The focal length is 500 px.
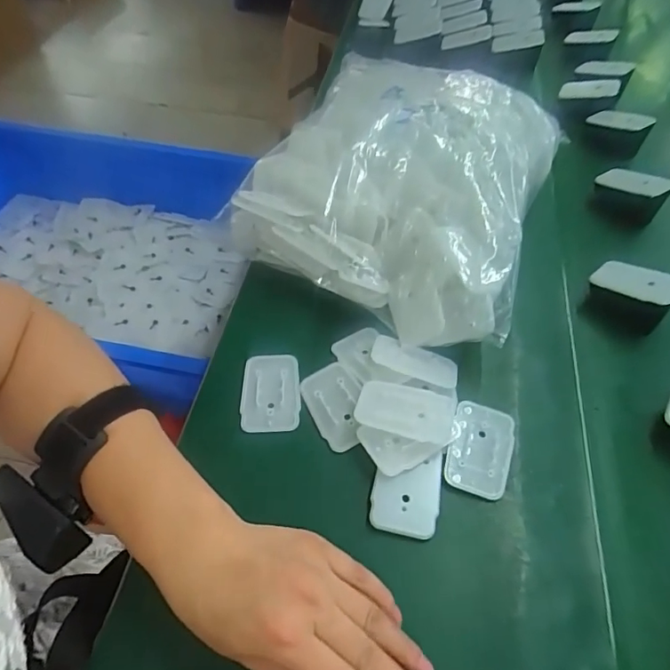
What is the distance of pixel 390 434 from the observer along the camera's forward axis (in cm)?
35.3

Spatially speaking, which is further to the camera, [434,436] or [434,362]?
[434,362]

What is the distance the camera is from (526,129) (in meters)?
0.46

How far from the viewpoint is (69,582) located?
1.068 feet

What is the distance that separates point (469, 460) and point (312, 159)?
0.928 feet

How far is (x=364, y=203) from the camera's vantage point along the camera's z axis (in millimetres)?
425

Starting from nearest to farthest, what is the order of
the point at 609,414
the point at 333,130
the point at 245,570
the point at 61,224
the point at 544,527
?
the point at 245,570, the point at 544,527, the point at 609,414, the point at 333,130, the point at 61,224

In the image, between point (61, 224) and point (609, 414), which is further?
point (61, 224)

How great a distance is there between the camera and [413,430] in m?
0.35

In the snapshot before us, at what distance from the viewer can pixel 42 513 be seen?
29.0 centimetres

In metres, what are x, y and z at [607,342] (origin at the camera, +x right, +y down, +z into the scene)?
(0.234, 0.006, 0.432)

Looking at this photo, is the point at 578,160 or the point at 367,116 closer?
the point at 367,116

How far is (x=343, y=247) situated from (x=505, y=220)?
5.22 inches

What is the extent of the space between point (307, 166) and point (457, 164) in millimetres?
129

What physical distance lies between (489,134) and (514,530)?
312mm

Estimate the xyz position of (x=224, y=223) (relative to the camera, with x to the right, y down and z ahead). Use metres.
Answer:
(-0.176, -0.177, 0.800)

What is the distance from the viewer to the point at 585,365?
0.41 meters

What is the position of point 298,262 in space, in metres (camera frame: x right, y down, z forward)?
(-0.032, -0.062, 0.432)

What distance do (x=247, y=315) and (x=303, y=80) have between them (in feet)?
4.35

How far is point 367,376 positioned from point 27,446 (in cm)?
22.7

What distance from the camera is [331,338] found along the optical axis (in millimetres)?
419

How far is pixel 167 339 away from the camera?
67.5cm

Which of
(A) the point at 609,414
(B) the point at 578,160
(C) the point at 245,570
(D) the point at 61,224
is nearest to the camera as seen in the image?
(C) the point at 245,570
